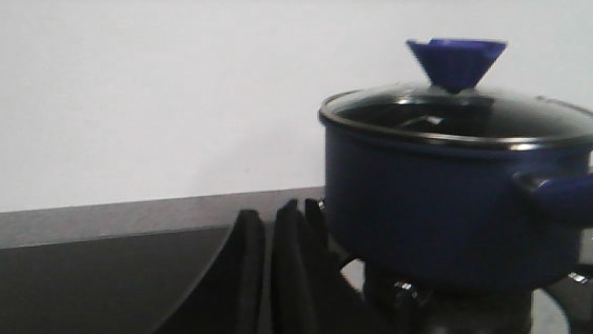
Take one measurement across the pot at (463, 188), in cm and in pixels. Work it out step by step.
Physical size ≈ 13.9 cm
Edges: (459, 40), (466, 291)
Apparent size = √((466 - 459)² + (291 - 40)²) = 251 px
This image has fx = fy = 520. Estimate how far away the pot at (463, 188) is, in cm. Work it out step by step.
Depth = focal length · physical size / apparent size = 520 · 13.9 / 251 = 28.8 cm
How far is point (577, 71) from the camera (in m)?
0.67
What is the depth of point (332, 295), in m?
0.08
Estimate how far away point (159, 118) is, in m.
0.56
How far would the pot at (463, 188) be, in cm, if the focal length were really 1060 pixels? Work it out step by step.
Depth = focal length · physical size / apparent size = 1060 · 13.9 / 251 = 58.7 cm
